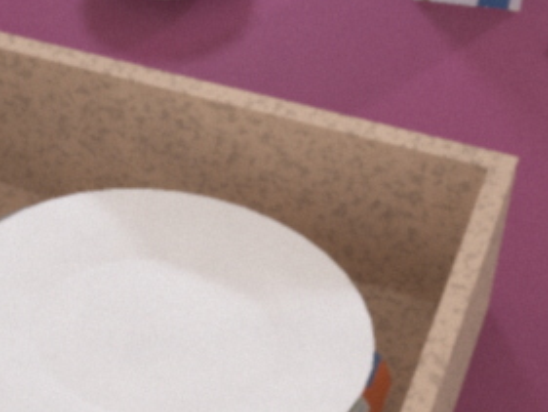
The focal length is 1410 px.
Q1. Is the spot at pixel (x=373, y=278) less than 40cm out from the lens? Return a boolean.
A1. False

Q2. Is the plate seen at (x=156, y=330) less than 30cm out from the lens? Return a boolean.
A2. False

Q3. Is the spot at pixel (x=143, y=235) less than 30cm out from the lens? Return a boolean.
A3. False

